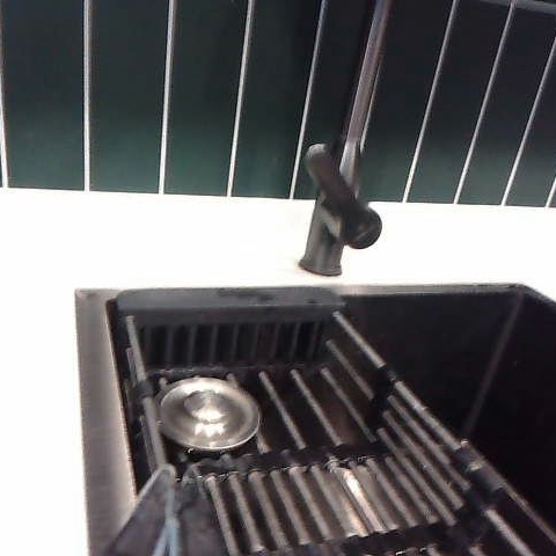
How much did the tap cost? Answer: I can't tell the tap's price from a photo.
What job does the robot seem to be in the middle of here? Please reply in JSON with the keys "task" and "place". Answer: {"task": "handling or reaching for something at the rack, possibly the round metal lid-like item", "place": "kitchen sink"}
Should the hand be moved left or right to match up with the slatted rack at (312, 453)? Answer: right
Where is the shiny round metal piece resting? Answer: In the rack at the sink
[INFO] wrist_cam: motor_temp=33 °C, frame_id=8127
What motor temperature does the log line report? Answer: The log line reports a motor temperature of 33 °C.
